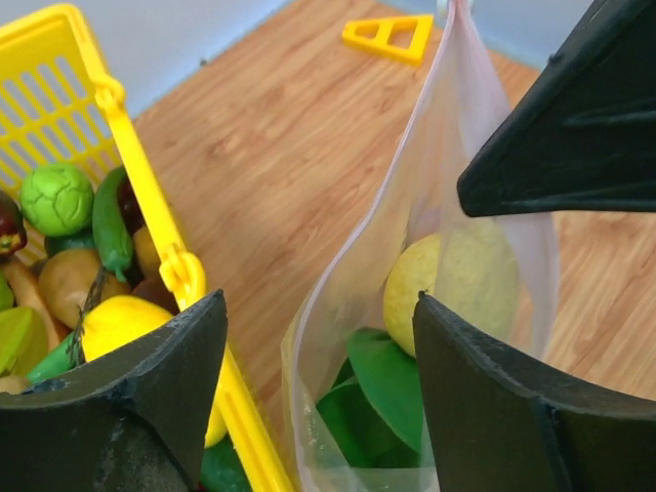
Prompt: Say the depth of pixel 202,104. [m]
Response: Roughly 0.645 metres.

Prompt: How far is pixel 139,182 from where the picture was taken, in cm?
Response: Roughly 26.7 centimetres.

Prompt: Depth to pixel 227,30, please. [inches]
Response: Roughly 28.0 inches.

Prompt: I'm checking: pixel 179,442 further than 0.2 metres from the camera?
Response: No.

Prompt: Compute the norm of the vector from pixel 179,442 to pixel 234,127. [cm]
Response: Roughly 56.4 centimetres.

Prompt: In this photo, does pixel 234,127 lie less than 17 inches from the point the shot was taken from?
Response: No.

